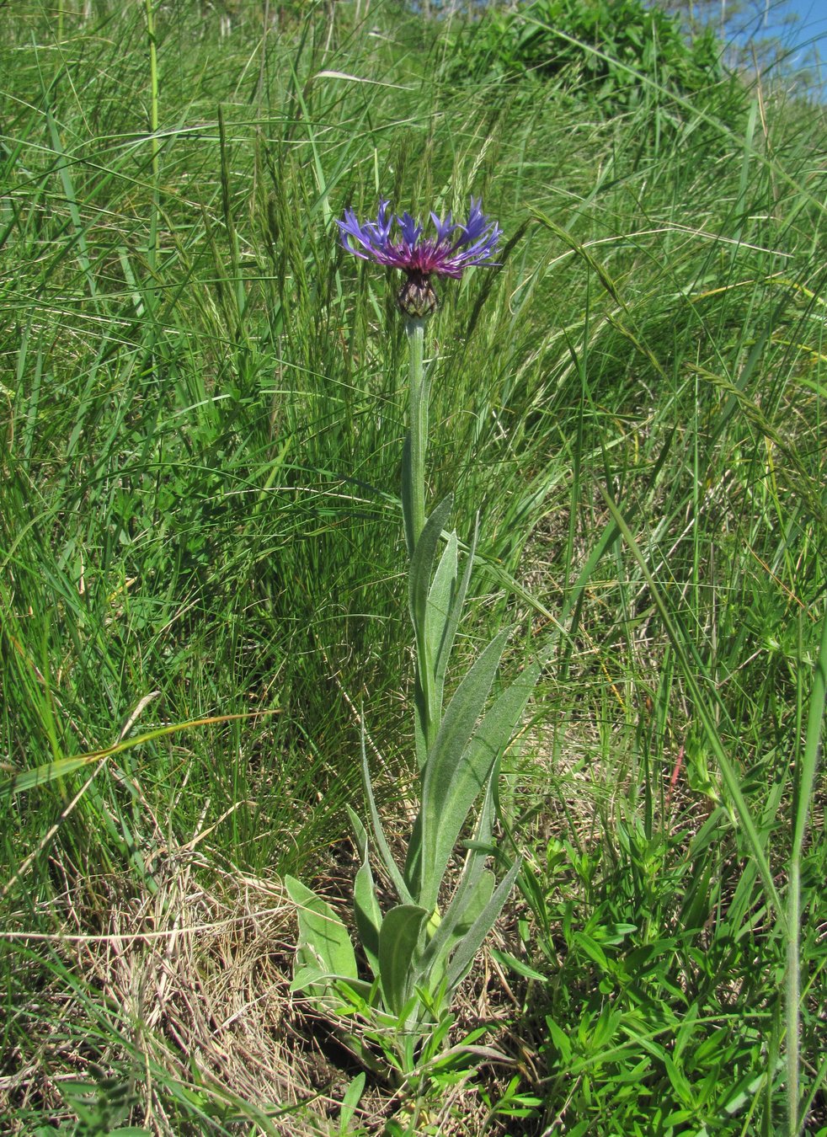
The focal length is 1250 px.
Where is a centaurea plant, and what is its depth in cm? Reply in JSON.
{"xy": [444, 737], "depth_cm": 43.1}
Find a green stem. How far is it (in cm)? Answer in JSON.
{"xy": [415, 517], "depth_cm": 41.4}
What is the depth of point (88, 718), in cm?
45.7
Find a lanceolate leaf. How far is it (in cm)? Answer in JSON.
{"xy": [450, 767], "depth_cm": 43.7}
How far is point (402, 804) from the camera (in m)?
0.538
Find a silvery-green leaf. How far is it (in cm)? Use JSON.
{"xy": [466, 770], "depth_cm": 45.7}
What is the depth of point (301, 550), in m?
0.523
